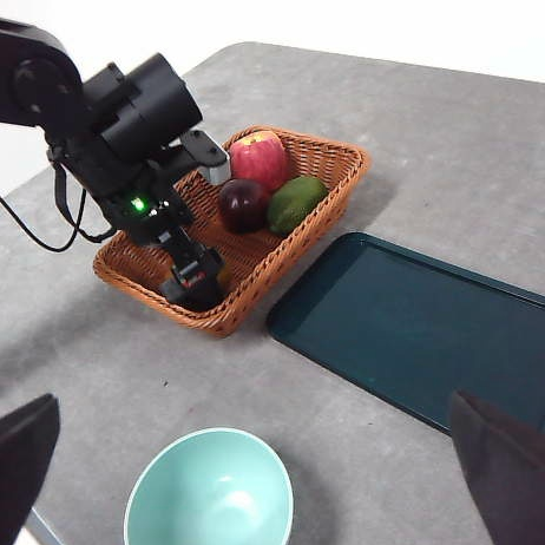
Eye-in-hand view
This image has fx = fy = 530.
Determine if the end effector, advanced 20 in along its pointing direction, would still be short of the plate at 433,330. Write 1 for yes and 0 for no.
0
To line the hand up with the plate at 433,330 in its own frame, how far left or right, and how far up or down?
right: 6.4 in / down: 5.7 in
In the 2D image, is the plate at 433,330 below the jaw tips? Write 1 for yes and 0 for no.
0
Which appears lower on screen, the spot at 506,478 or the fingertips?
the spot at 506,478
